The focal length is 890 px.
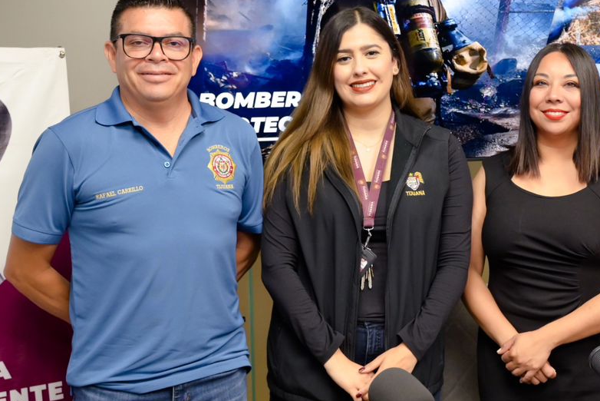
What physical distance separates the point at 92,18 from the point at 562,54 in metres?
1.96

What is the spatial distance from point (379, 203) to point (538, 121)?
0.53 meters

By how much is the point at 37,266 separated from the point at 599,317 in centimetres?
150

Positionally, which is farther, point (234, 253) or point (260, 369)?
point (260, 369)

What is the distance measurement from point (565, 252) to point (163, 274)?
3.47 ft

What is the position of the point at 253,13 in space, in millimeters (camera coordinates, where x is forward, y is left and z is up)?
(3295, 166, 685)

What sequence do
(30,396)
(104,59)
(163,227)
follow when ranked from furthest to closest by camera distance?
(104,59)
(30,396)
(163,227)

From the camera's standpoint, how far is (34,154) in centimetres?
233

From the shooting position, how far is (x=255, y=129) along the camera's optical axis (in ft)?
11.1

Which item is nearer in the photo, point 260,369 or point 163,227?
point 163,227

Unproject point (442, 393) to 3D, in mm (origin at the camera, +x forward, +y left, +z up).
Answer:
(2617, -422, -571)

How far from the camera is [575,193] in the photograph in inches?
94.6

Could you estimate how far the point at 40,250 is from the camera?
2445mm

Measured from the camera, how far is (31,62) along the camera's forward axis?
112 inches

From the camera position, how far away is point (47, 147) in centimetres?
232

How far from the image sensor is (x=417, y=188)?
2337mm

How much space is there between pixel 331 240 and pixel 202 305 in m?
0.36

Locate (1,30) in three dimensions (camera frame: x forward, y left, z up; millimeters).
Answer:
(3587, 1133, 655)

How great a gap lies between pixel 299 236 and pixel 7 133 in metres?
1.02

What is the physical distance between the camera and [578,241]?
7.67ft

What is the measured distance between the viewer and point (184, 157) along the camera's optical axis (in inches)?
92.7

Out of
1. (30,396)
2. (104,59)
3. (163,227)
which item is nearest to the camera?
(163,227)
